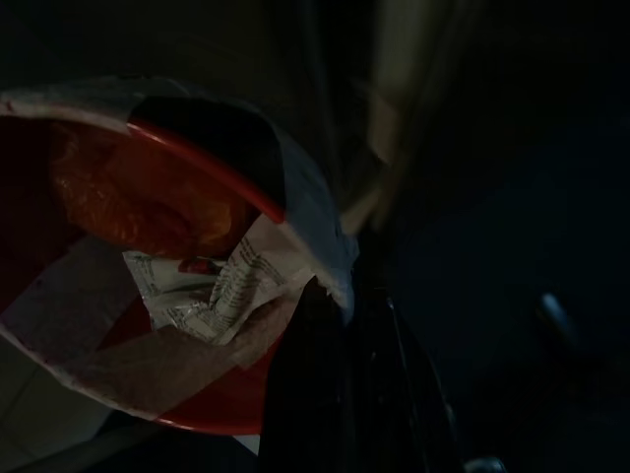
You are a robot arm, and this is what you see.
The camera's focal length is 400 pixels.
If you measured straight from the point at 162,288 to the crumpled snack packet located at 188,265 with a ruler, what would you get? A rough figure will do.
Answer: 14 mm
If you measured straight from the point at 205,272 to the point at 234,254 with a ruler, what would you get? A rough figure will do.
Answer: 20 mm
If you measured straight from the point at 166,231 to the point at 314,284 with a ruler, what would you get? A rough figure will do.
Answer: 79 mm
